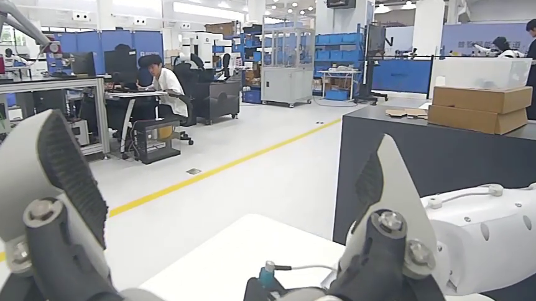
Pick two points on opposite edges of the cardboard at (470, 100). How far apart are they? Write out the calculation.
Real size ≈ 33.7 cm
Endpoints: (433, 100), (531, 100)
Apparent size = 531 − 433 = 98 px
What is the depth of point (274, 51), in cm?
594.5
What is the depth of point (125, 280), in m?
1.49
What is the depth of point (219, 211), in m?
2.12
